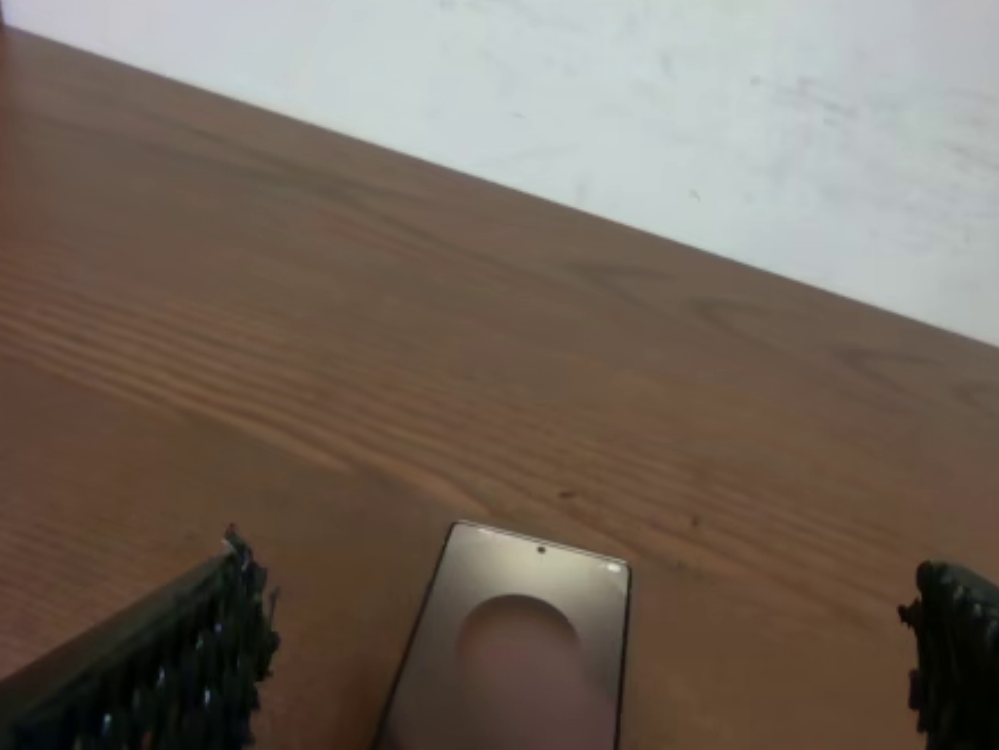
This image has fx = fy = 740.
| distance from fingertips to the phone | 7.1 inches. |
